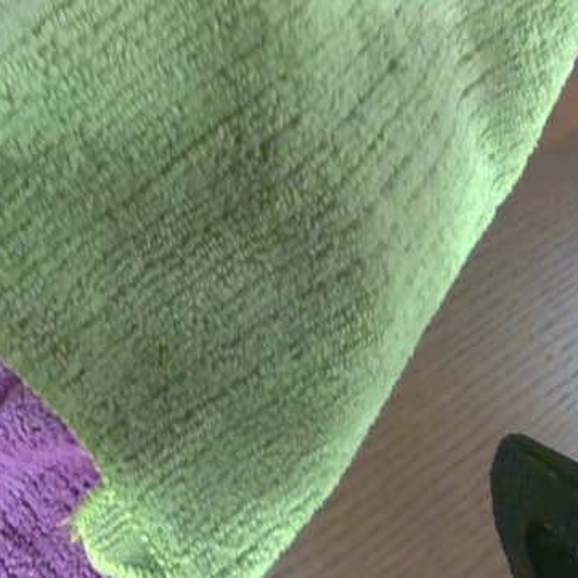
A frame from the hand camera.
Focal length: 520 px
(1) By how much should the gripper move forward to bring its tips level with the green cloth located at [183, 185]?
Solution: ~30mm
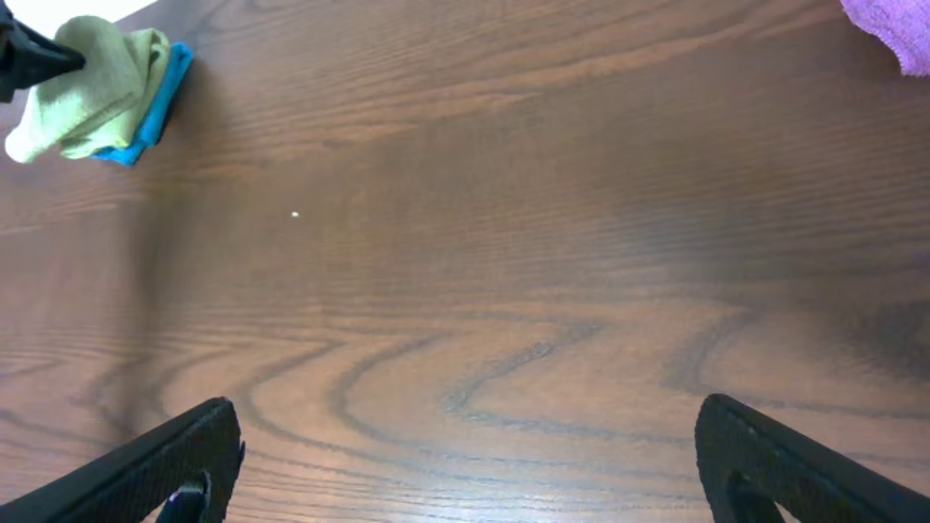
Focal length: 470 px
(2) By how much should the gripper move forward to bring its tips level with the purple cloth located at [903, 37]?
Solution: ~212mm
